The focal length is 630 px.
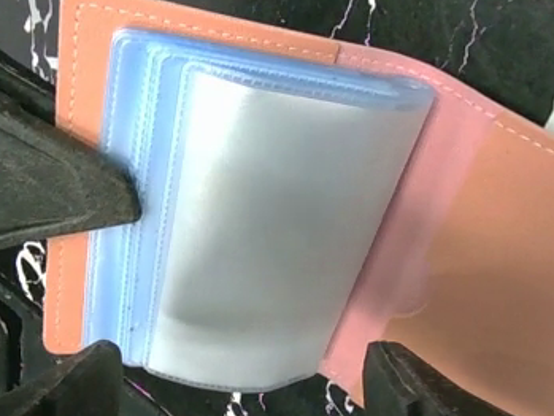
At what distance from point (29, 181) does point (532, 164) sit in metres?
0.115

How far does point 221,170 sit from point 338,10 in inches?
2.74

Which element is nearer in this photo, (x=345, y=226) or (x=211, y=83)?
(x=211, y=83)

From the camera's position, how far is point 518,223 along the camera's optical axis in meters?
0.149

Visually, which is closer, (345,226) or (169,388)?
(345,226)

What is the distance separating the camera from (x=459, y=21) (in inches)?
6.43

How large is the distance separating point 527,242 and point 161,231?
0.288ft

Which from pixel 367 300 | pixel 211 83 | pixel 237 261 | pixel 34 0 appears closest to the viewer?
pixel 211 83

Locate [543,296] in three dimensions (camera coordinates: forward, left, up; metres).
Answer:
(0.148, -0.064, -0.021)

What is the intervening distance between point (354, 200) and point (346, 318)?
4.4 centimetres

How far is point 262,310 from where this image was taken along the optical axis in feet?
0.539

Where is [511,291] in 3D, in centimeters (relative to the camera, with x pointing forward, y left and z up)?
(15.2, -5.8, -2.1)

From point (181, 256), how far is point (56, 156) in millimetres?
37

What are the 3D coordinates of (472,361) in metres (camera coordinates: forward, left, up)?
(0.162, -0.052, -0.041)

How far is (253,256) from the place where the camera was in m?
0.153

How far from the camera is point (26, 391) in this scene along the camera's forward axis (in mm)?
104

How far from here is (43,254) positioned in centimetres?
30.2

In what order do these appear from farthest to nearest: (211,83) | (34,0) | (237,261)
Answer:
(34,0), (237,261), (211,83)

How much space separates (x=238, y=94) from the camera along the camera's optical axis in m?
0.132

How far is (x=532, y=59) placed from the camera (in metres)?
0.155

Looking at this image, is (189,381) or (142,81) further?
(189,381)

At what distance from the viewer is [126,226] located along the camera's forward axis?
15.3 cm

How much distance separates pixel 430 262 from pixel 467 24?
0.060 m
